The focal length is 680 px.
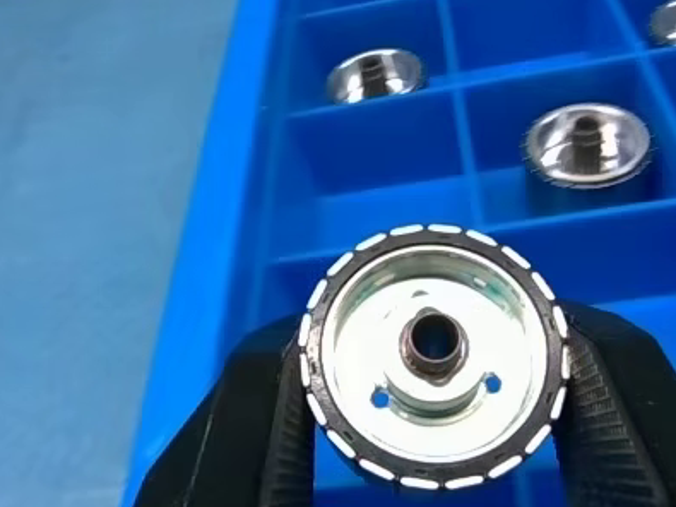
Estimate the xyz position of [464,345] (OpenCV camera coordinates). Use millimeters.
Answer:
(17, 12, 90)

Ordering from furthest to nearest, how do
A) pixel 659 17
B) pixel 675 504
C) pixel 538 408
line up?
pixel 659 17 → pixel 538 408 → pixel 675 504

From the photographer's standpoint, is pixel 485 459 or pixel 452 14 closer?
pixel 485 459

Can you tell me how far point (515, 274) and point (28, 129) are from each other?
0.271m

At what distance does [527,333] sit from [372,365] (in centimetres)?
2.1

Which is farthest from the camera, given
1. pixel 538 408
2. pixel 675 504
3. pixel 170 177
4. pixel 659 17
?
pixel 170 177

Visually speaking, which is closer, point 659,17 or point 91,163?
point 659,17

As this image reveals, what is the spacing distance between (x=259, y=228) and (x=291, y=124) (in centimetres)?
4.9

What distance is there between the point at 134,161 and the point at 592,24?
0.178 m

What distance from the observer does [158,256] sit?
23.4cm

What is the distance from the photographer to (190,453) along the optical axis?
0.073m

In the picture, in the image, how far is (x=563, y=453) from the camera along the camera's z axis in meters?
0.089

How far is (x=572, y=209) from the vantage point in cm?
17.4

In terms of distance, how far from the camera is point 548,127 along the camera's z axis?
0.183m

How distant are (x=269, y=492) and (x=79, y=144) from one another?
25.2 cm

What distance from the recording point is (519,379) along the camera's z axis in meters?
0.088

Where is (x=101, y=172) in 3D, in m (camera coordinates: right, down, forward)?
(-0.094, -0.033, 0.272)

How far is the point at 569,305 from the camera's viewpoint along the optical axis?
0.304ft

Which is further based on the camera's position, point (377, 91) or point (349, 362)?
point (377, 91)

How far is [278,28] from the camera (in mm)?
203

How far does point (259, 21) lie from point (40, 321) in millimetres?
123

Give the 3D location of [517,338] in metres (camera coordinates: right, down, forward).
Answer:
(0.024, 0.011, 0.090)

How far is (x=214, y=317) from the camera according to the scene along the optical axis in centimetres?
13.0
